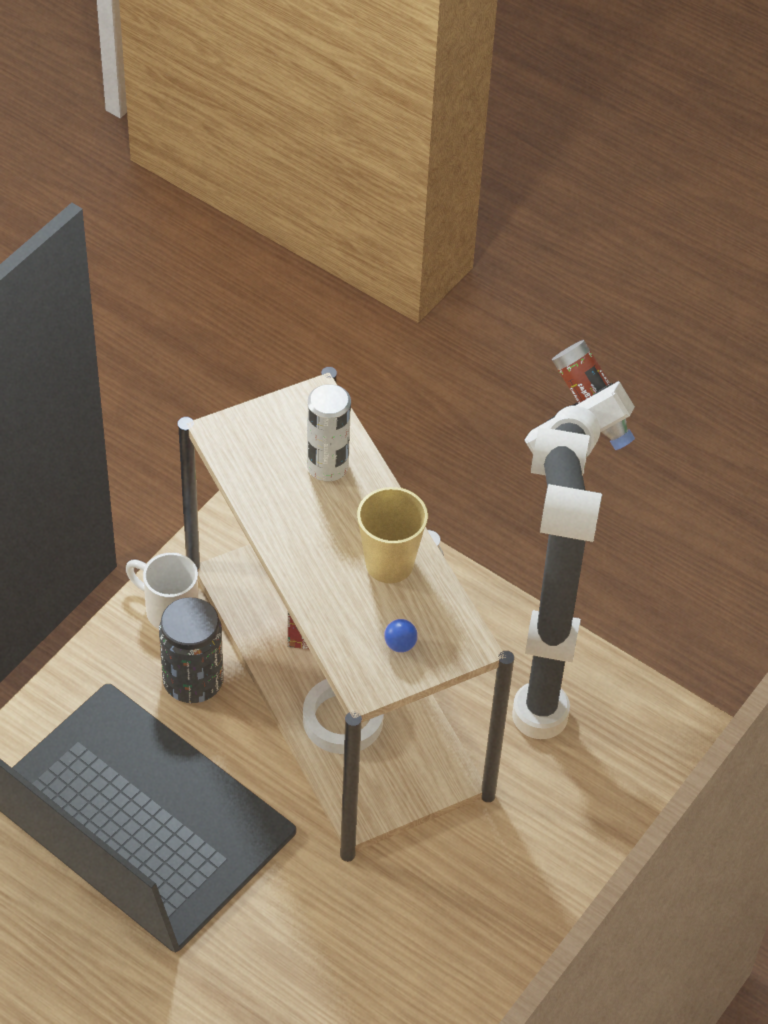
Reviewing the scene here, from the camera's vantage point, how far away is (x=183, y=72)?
4359mm

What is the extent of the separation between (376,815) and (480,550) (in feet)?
3.660

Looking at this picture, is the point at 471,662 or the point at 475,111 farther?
the point at 475,111

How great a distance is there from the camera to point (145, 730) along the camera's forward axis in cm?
313.6

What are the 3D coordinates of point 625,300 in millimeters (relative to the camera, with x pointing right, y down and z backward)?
(453, -397, -4481)

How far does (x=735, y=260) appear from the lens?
4552 millimetres

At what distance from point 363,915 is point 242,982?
17.6 cm

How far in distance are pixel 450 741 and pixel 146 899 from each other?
50.3 centimetres

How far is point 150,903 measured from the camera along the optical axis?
2.835 metres

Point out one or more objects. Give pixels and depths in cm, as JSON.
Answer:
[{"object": "cup", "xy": [391, 532], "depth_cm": 292.1}, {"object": "jar", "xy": [191, 650], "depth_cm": 307.9}]

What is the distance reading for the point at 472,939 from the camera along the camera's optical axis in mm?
2982

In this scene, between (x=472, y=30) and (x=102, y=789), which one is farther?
(x=472, y=30)

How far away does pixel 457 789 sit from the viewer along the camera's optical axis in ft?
10.144

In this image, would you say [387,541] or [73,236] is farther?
[73,236]

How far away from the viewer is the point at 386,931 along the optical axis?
298.5 centimetres

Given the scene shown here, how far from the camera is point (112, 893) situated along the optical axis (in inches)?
116.14

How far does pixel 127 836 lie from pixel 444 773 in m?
0.417

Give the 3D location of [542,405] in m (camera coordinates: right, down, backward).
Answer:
(0.287, -0.193, -4.319)
